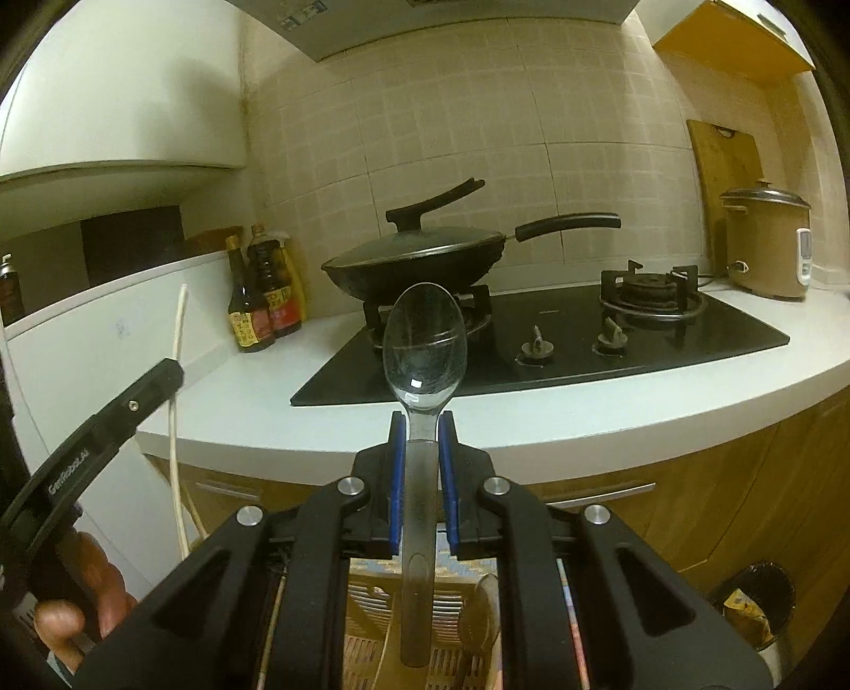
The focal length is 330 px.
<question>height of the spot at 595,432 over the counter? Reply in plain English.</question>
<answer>Its height is 0.0 centimeters.</answer>
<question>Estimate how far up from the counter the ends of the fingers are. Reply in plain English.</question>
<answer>The tips are 10.0 centimeters up.</answer>
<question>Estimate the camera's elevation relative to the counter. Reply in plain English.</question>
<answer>It's 17.8 centimeters up.</answer>
